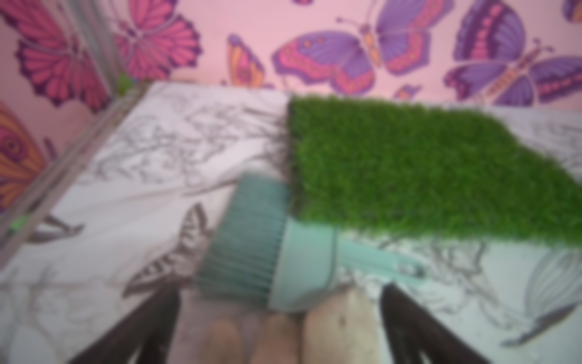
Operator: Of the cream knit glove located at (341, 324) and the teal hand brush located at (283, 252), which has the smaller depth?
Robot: cream knit glove
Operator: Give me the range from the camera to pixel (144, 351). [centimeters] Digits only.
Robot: 7
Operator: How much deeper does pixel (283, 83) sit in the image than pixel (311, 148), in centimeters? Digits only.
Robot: 20
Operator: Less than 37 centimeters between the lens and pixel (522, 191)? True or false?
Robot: true
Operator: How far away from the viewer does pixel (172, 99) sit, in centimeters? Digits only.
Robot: 34
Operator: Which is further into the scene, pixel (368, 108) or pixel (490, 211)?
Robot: pixel (368, 108)
